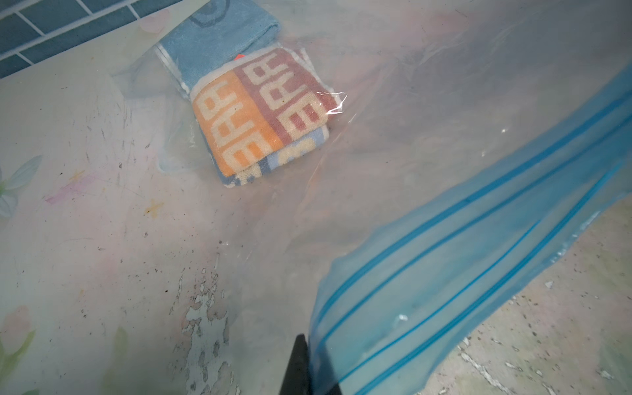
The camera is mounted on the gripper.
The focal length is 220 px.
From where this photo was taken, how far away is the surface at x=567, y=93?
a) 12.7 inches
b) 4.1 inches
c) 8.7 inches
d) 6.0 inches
c
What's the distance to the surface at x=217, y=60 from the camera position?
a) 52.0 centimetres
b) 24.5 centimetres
b
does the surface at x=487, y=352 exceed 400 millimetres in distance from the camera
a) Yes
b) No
b
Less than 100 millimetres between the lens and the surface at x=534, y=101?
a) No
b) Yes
a
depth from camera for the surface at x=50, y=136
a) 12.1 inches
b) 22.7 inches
a
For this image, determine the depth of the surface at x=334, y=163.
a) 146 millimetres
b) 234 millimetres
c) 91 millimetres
b
